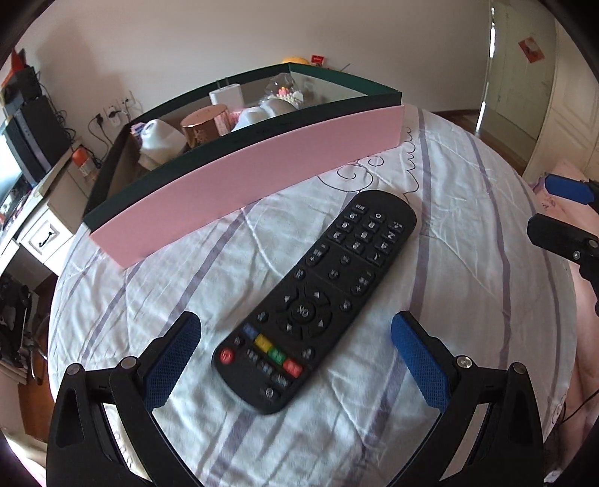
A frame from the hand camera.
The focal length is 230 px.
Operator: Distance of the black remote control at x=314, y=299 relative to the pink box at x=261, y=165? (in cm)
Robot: 10.0
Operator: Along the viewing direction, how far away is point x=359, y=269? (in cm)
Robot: 11.5
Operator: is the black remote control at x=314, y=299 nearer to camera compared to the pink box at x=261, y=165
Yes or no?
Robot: yes
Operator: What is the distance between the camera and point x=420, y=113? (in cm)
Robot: 24.5
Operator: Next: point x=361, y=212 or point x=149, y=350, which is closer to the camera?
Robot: point x=149, y=350
